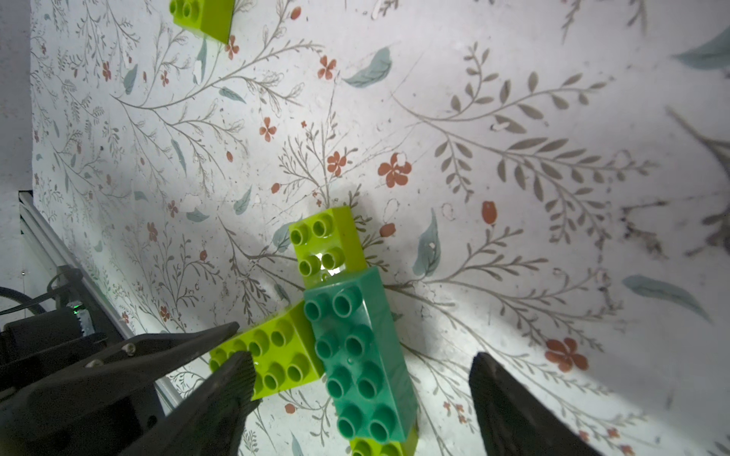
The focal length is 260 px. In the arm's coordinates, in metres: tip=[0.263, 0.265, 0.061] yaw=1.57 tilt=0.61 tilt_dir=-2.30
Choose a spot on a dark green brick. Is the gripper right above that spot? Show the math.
Dark green brick: at (359, 355)
Where the gripper would land: (379, 350)
Gap right in the image ~ -0.007 m
Gap up in the image ~ -0.002 m
Image right, in the arm's axes = (cos(yaw), sin(yaw)) = (cos(1.57), sin(1.57)) = (0.001, 1.000)
Image up, in the arm's axes = (-sin(yaw), cos(yaw)) = (-1.000, 0.001)
Move = gap right * image right + gap up * image up = -0.007 * (0.001, 1.000) + (-0.002) * (-1.000, 0.001) = (0.002, -0.007) m
New position = tip + move = (0.263, 0.265) + (0.002, -0.007) = (0.265, 0.258) m
Length of the move = sqrt(0.002**2 + (-0.007)**2) = 0.007 m
Lined up (within 0.02 m)? 0.007 < 0.02, so yes
